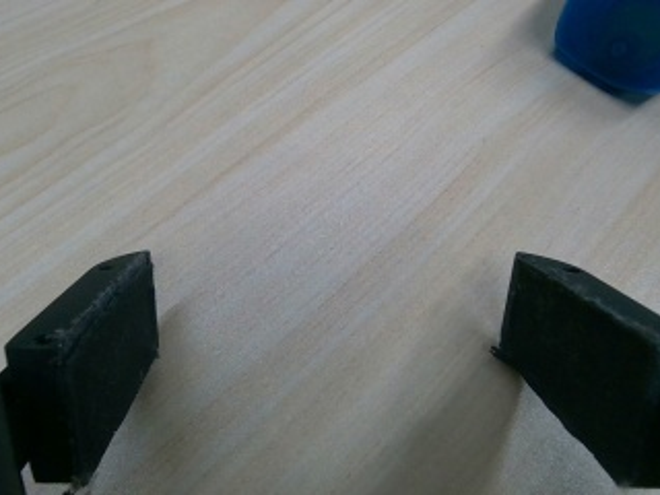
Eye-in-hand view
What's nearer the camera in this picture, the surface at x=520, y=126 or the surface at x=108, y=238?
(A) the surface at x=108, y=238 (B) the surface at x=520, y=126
A
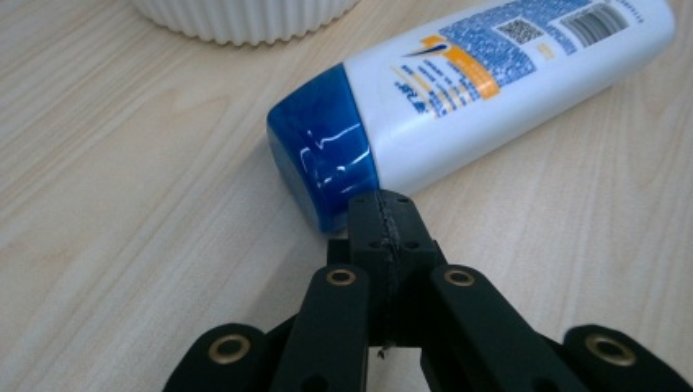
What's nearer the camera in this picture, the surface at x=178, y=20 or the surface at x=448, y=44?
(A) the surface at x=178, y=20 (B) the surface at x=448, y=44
B
